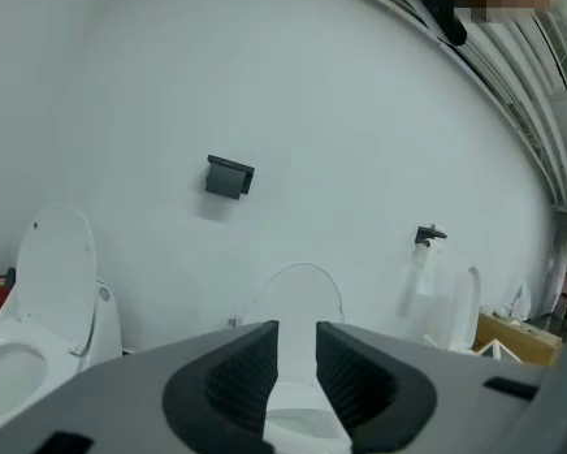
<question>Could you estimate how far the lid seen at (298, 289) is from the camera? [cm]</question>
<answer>60.0cm.</answer>
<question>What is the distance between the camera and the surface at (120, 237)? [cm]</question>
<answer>71.4cm.</answer>
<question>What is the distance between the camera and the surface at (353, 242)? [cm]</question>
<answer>92.4cm.</answer>
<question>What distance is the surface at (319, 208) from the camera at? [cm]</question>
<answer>87.3cm.</answer>
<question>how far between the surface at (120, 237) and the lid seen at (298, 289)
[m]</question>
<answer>0.776m.</answer>
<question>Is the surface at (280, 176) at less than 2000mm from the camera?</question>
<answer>Yep.</answer>
